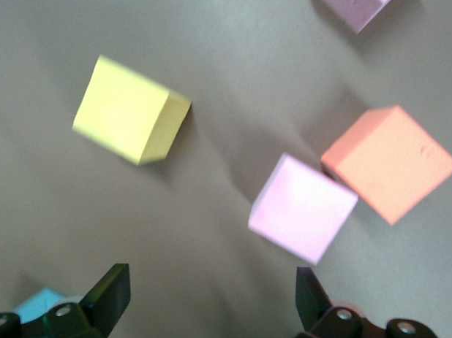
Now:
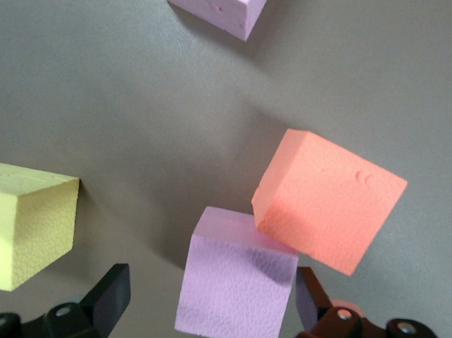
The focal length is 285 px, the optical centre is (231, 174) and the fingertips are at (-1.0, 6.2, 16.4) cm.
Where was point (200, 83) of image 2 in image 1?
[310, 57]
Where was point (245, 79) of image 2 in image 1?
[346, 64]
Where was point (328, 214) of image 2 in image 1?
[390, 173]
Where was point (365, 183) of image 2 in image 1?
[426, 156]
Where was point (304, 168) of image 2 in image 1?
[384, 134]
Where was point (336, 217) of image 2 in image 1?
[396, 177]
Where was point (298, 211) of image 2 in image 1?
[368, 165]
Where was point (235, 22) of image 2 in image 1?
[360, 16]
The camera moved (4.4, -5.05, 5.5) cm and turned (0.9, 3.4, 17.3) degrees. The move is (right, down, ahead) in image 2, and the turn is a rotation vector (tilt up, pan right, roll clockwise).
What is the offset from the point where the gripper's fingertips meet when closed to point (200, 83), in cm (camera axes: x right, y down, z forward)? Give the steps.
Same point in image 1: (310, 57)
Lens distortion: small
With the camera's turn undone = (310, 57) rotated by (-0.9, -3.4, -17.3) degrees = (255, 48)
Parallax in x = 255 − 200 = 55 px
Pixels from centre = 255 − 231 = 24 px
Depth = (focal length × move right − pixels from centre × move ahead) ÷ parallax = (285 × 4.4 − 24 × 5.5) ÷ 55 = (1254 − 132) ÷ 55 = 1122 ÷ 55 = 20.4 cm
Right of the camera = (x − centre x) × depth ÷ focal length = (200 − 231) × 20.4 ÷ 285 = -2.2 cm
Down from the camera = (y − centre y) × depth ÷ focal length = (83 − 174) × 20.4 ÷ 285 = -6.5 cm
Offset = (right, down, depth) − fingertips = (-2.2, -6.5, 20.4) − (-1.0, 6.2, 16.4) = (-1.2, -12.7, 4.0) cm
Would closing now pinch that exact spot? no
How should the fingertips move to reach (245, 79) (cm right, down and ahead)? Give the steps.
Same point in image 1: (346, 64)
Lens distortion: small
With the camera's turn undone = (346, 64) rotated by (-0.9, -3.4, -17.3) degrees = (290, 45)
Parallax in x = 290 − 245 = 45 px
Pixels from centre = 290 − 231 = 59 px
Depth = (focal length × move right − pixels from centre × move ahead) ÷ parallax = (285 × 4.4 − 59 × 5.5) ÷ 45 = (1254 − 324.5) ÷ 45 = 929.5 ÷ 45 = 20.7 cm
Right of the camera = (x − centre x) × depth ÷ focal length = (245 − 231) × 20.7 ÷ 285 = 1.0 cm
Down from the camera = (y − centre y) × depth ÷ focal length = (79 − 174) × 20.7 ÷ 285 = -6.9 cm
Offset = (right, down, depth) − fingertips = (1.0, -6.9, 20.7) − (-1.0, 6.2, 16.4) = (2.0, -13.1, 4.3) cm
Would closing now pinch that exact spot? no
